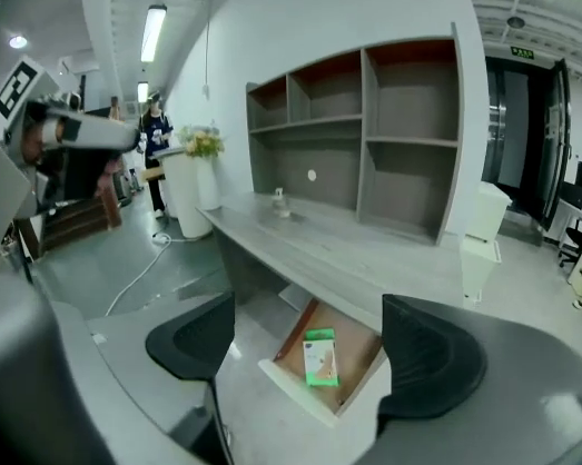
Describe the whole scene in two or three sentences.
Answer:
A grey desk with a shelf unit above it stands against a white wall, and a drawer beneath it holds a small green and white box. A white vase of flowers stands to the left of the desk, with a person further back in the room. Dark gripper fingers reach into the view from the bottom.
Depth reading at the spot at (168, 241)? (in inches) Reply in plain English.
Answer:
The camera is 53.0 inches from the spot at (168, 241).
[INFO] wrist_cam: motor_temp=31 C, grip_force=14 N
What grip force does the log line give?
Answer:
The log line gives a grip force of 14 N.
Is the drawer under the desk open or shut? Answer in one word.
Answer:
Open
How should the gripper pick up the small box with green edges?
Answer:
Reach in from above and grip it gently by its sides so the cardboard isn't crushed.
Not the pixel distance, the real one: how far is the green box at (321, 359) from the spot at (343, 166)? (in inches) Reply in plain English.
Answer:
Around 24.6 inches, point to point.
